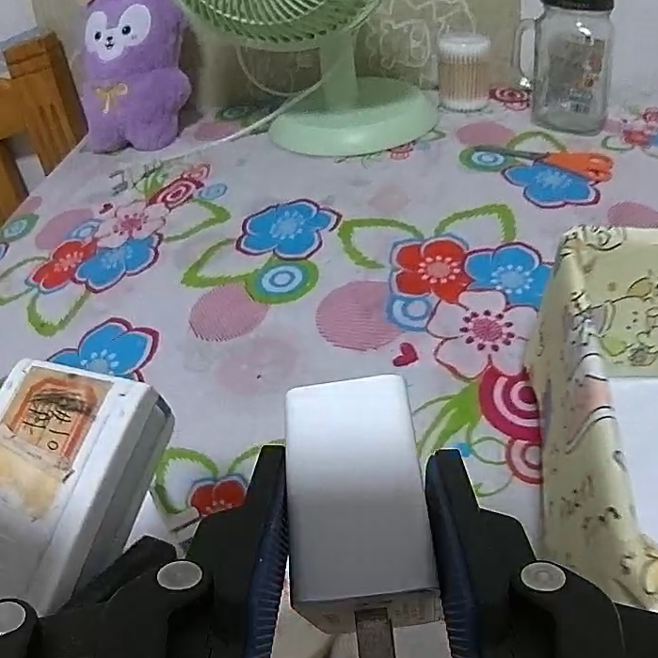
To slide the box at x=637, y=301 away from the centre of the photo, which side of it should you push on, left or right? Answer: Left.
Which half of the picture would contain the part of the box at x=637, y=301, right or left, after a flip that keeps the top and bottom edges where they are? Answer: Left.
